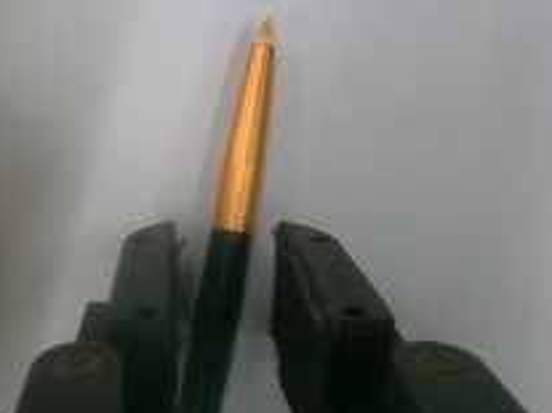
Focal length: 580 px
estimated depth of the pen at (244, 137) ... 10.7 centimetres
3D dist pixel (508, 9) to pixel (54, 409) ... 10.9 centimetres
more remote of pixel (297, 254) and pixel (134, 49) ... pixel (134, 49)
